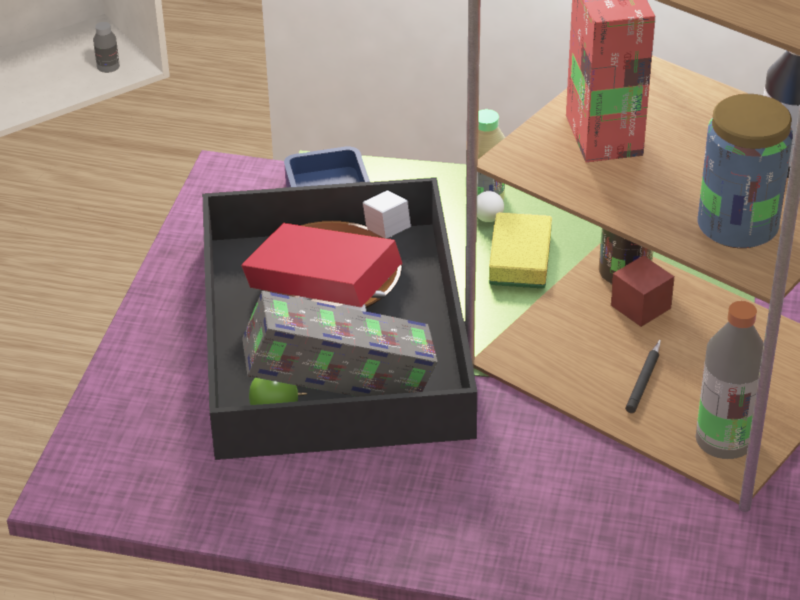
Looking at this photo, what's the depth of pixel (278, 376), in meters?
2.12 m.

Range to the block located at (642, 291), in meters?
2.28 m.

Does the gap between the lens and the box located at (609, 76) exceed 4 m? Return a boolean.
False

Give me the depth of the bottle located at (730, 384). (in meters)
2.06 m.

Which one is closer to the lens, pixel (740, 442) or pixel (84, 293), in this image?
Pixel (740, 442).

